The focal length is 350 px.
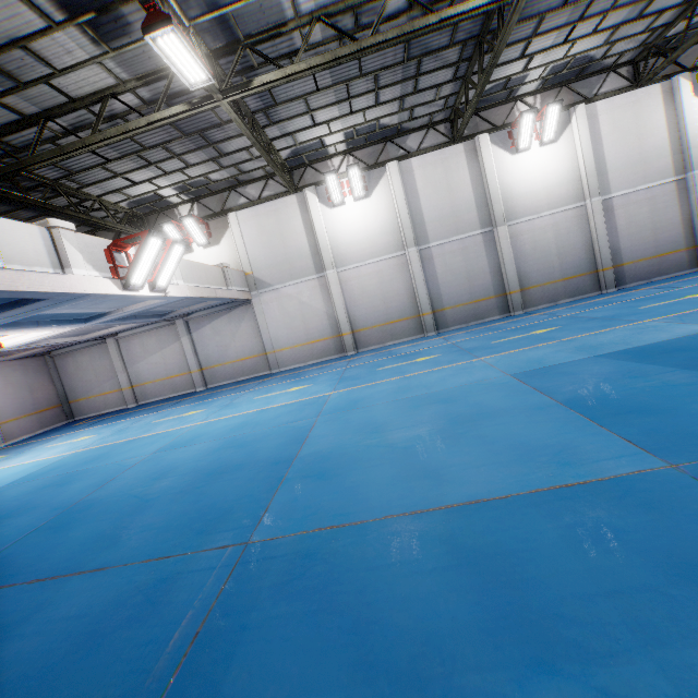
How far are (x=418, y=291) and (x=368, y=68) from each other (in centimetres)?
850

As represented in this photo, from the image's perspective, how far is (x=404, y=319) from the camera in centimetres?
1662

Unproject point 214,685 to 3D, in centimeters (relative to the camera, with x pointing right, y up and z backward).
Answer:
(-83, -206, -214)

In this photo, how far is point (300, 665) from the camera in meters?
2.12

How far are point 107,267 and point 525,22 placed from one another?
13.8 metres

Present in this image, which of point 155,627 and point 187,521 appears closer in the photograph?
point 155,627

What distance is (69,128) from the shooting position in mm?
10164

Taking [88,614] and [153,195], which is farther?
[153,195]

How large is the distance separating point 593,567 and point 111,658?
344 centimetres

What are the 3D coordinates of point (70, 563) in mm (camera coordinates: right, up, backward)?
(-3225, -2480, -4039)

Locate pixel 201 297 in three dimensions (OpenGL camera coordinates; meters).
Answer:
(-5.22, 1.83, -12.32)

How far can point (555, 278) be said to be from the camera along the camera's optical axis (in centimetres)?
1579

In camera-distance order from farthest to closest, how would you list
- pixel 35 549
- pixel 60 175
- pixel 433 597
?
pixel 60 175 → pixel 35 549 → pixel 433 597

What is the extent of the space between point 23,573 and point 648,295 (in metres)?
17.0

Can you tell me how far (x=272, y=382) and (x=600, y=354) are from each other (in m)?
11.2

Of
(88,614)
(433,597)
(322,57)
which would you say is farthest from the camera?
(322,57)

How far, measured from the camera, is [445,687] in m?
1.81

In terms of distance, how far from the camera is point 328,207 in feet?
53.5

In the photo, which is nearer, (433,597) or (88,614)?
(433,597)

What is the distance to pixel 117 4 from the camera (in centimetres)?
702

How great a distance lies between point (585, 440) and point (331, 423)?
4.19 metres

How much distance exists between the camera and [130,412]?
1634 centimetres

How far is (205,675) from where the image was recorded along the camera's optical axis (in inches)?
87.4
